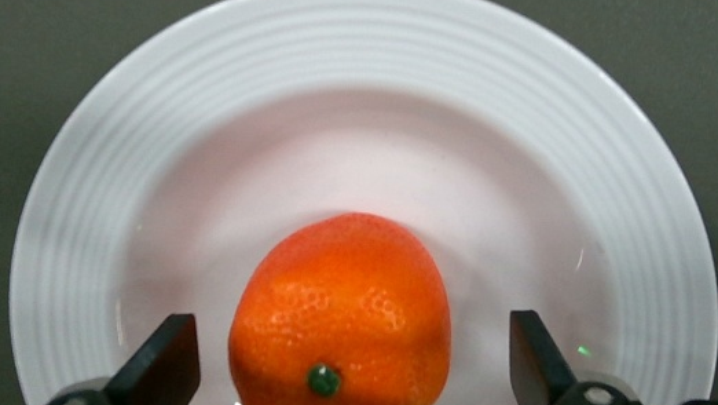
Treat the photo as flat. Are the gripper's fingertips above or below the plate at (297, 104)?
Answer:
Below.
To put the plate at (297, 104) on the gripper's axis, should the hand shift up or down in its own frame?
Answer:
Up.
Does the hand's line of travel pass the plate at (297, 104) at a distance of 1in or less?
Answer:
No.
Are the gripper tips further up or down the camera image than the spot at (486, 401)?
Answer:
Up.
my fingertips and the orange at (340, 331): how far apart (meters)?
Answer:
0.035m.
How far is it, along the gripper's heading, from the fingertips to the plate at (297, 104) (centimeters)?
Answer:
0.8cm.
